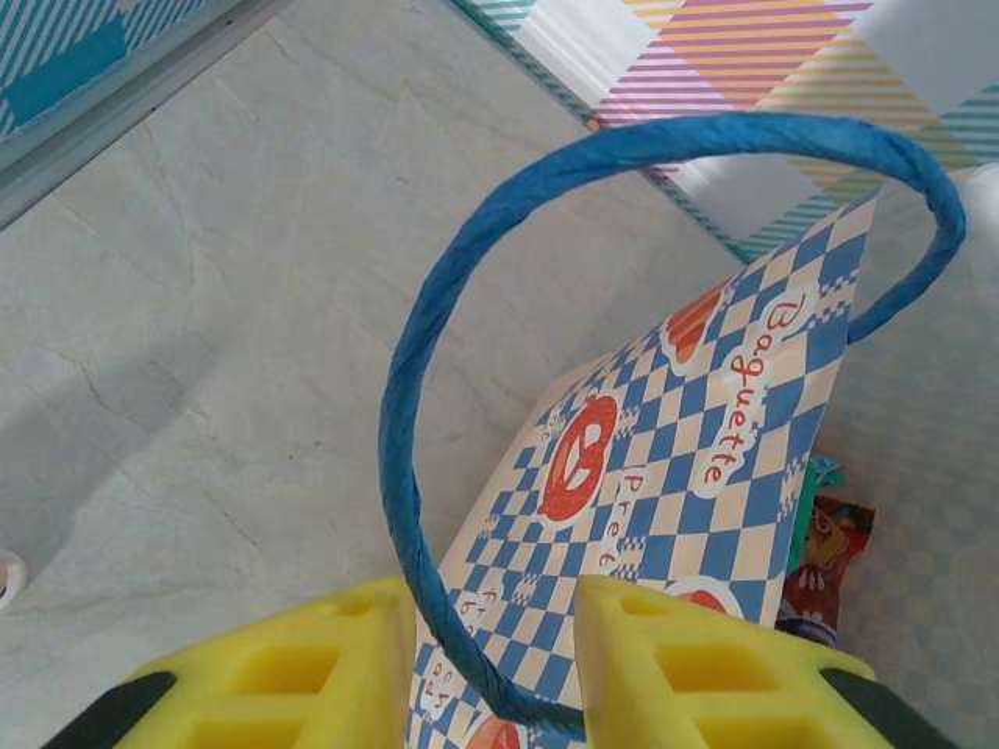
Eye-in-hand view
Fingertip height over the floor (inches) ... 10.2
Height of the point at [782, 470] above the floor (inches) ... 10.0
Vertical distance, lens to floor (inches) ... 13.7
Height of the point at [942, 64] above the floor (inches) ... 7.3
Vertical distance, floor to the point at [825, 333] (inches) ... 10.2
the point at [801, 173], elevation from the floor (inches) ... 3.1
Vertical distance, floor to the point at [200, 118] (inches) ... 0.0
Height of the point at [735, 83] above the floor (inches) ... 3.6
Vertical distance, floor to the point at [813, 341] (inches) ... 10.1
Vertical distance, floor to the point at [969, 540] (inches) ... 6.6
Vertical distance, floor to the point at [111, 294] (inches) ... 0.0
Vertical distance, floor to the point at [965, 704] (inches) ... 6.3
